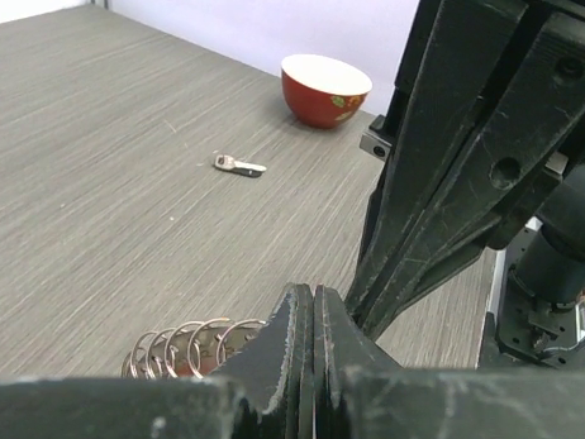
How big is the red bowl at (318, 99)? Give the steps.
Physical size ≈ 9.8 cm
Edges: (283, 79), (360, 104)
Size in pixels = √((360 − 283)² + (104 − 79)²) = 81 px
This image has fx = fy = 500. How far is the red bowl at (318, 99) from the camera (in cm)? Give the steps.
Depth = focal length × physical size / size in pixels = 500 × 9.8 / 81 = 60.5 cm
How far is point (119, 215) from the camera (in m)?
0.43
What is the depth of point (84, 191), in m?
0.44
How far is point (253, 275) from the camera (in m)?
0.41
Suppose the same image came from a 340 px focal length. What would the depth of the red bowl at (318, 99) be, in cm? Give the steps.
Depth = focal length × physical size / size in pixels = 340 × 9.8 / 81 = 41.1 cm
